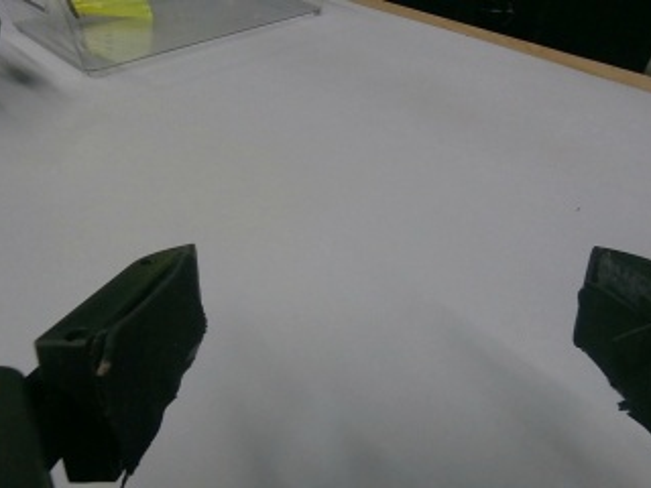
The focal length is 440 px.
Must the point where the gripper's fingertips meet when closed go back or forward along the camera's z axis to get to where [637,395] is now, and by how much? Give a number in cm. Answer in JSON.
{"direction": "back", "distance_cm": 3.8}

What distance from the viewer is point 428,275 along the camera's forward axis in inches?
7.66

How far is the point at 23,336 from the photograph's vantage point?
0.557ft

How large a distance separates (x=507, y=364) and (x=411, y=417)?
4.4 cm

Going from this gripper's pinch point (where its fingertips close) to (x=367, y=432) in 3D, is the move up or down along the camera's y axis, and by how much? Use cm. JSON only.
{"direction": "down", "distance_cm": 5.5}

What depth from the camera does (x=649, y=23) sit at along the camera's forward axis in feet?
4.12

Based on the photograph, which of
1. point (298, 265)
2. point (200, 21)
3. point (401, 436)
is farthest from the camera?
point (200, 21)

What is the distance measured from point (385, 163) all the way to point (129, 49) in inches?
10.06

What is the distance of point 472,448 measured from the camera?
0.458 ft

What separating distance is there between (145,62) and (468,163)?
272 millimetres

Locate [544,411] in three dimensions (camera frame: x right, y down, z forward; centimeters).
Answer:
(7.5, 5.8, 14.8)

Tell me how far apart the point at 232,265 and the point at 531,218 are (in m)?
0.15

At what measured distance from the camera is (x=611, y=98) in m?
0.33

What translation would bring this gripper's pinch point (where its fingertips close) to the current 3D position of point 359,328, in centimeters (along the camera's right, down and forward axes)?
(0.0, 2.7, 6.2)

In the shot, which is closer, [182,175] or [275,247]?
[275,247]

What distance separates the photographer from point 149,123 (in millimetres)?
290

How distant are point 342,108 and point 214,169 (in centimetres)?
10.7

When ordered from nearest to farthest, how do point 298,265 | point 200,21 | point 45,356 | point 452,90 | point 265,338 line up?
point 45,356, point 265,338, point 298,265, point 452,90, point 200,21

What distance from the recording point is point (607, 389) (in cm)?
15.4

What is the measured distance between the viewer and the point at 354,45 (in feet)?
1.30

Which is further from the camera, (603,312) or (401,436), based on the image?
(401,436)

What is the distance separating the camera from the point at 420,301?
184 millimetres

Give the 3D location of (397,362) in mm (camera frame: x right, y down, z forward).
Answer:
(27, 44, 162)

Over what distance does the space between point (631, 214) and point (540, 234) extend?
0.06 m

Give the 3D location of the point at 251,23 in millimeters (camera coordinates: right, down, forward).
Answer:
(-71, -213, 428)

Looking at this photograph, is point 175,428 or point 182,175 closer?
point 175,428

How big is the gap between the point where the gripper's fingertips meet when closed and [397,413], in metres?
0.06
